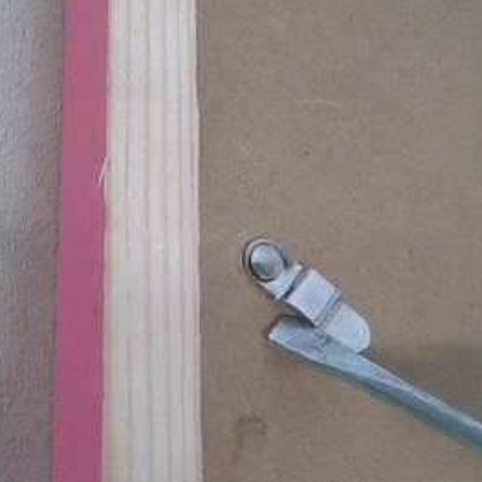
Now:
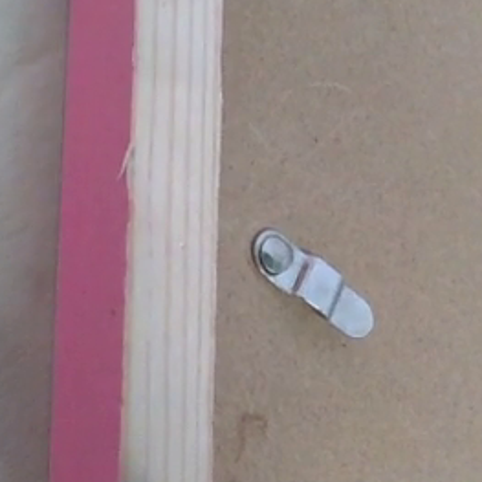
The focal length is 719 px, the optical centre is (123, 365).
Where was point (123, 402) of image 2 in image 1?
moved
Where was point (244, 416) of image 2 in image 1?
moved
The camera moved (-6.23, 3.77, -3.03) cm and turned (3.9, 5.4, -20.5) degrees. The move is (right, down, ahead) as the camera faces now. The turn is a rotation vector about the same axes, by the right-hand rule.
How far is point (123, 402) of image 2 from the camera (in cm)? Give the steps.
Same point in image 1: it moved, so can't triangulate
Depth by eye ≈ 8.8 cm
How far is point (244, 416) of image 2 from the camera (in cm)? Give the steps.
Same point in image 1: it moved, so can't triangulate
Depth by eye ≈ 11.8 cm
